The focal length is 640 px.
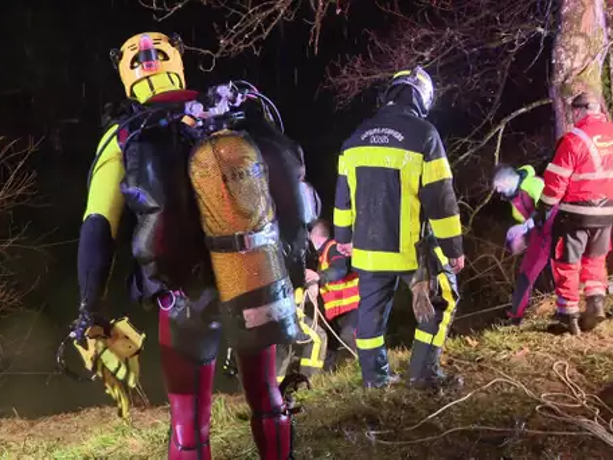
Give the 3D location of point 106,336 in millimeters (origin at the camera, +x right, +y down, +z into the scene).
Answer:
(-863, 462, 2767)

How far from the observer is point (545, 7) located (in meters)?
8.36

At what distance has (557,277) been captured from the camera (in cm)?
517

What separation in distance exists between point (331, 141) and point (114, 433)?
85.2ft

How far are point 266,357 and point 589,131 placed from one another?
3284 millimetres

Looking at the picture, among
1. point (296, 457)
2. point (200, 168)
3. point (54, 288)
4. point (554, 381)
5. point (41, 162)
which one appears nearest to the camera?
point (200, 168)

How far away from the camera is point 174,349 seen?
283 centimetres

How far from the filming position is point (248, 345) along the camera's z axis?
8.86 ft

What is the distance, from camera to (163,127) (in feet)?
8.25

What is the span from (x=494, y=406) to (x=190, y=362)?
202 cm

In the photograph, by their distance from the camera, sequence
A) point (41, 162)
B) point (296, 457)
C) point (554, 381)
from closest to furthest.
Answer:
point (296, 457) → point (554, 381) → point (41, 162)

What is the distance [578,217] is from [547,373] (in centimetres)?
130

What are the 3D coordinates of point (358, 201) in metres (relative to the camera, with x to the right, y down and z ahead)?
(0.34, -0.19, 4.30)

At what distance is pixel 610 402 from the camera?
12.6 feet

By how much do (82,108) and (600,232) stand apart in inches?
1035

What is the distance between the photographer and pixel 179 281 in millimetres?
2594

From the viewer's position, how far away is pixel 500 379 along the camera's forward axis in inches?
166

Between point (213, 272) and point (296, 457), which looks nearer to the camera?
point (213, 272)

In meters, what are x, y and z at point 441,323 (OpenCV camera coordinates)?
(0.88, 0.61, 4.21)

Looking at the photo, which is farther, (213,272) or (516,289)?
(516,289)

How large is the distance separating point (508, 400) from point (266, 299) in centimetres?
215

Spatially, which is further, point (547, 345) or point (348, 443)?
point (547, 345)

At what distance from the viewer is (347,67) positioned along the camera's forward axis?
994cm
